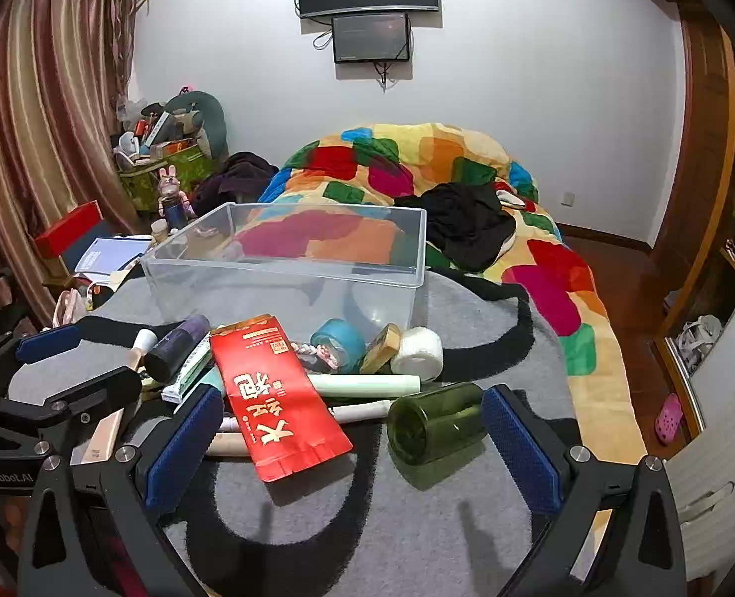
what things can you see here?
there's a clear plastic bin, a red packet, a green jar, some tape rolls, assorted tubes, a colourful quilt and some dark clothes.
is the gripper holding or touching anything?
doesn't look like it's holding anything
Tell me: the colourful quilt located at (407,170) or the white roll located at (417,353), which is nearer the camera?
The white roll
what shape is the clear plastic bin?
it's a rectangular box with an open top.
